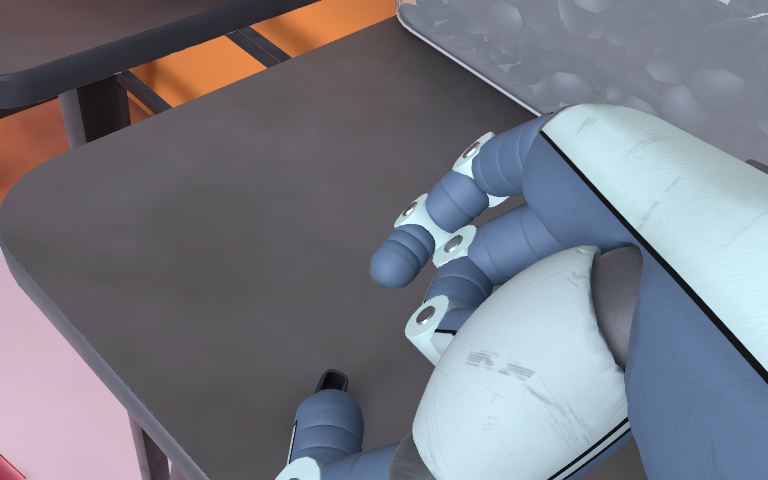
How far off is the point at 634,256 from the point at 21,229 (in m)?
0.210

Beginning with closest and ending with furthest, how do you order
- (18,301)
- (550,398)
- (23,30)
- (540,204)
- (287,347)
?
(550,398) < (540,204) < (287,347) < (23,30) < (18,301)

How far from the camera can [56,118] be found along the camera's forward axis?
4.303 feet

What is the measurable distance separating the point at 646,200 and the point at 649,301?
0.056 feet

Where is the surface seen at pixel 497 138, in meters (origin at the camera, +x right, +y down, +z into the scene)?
(0.025, -0.022, 0.144)

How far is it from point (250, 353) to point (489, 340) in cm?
13.9

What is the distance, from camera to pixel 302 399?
0.661ft

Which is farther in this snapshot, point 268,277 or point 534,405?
point 268,277

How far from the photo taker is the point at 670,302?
0.225ft

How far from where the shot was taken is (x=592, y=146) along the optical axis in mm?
100

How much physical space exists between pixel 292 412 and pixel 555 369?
0.135 metres

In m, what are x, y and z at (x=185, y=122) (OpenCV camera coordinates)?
(-0.083, -0.049, 0.273)

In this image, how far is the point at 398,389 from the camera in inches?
8.27

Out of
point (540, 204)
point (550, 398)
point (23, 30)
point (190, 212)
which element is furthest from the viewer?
point (23, 30)

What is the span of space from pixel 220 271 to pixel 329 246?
0.041 m

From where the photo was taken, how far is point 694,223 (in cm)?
7.3

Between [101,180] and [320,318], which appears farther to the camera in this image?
[101,180]

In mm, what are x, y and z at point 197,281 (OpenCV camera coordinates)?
(-64, 14, 222)

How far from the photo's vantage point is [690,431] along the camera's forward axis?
0.210ft

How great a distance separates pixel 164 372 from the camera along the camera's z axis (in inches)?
7.81

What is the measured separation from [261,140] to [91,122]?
0.152m

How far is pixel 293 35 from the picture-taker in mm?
937

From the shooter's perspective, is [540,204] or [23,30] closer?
[540,204]
